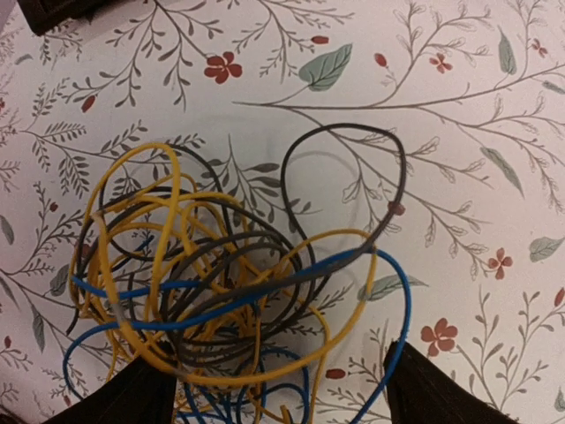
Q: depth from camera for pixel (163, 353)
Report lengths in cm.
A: 8.6
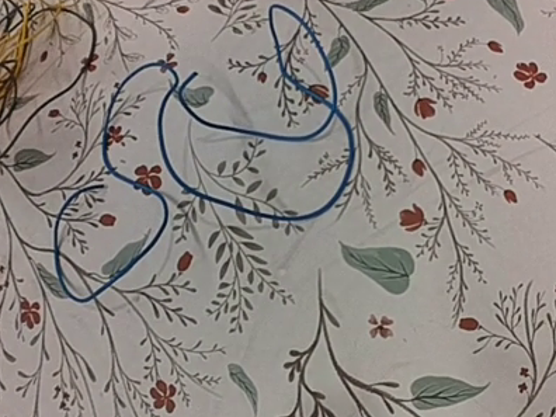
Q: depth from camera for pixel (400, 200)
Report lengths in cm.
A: 20.8
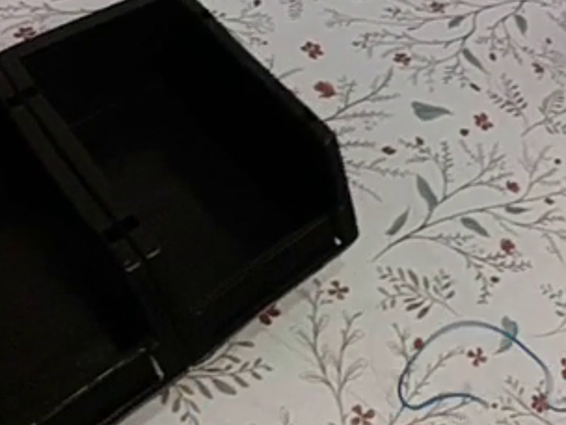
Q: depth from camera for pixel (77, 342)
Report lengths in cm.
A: 31.4
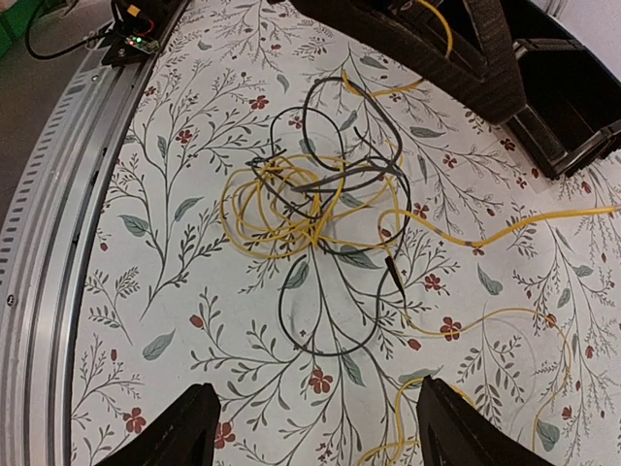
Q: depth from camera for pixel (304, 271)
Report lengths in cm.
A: 22.7
